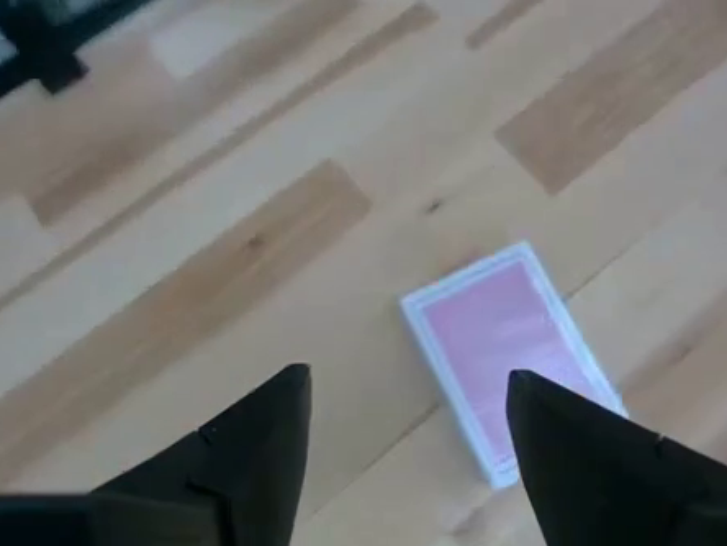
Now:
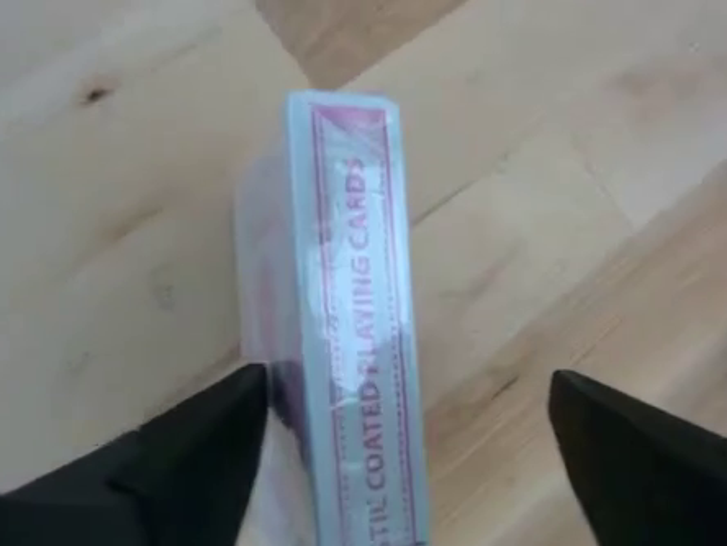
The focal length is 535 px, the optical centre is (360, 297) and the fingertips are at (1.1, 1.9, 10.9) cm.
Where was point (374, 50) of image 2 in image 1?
[575, 170]
